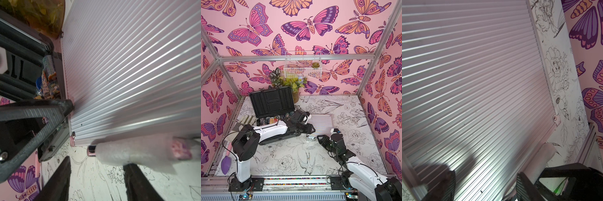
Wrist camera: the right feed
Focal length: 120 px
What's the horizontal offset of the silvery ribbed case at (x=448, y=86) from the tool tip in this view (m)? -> Maybe 0.030 m left.
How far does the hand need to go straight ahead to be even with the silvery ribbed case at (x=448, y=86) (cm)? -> About 3.2 cm along the axis.
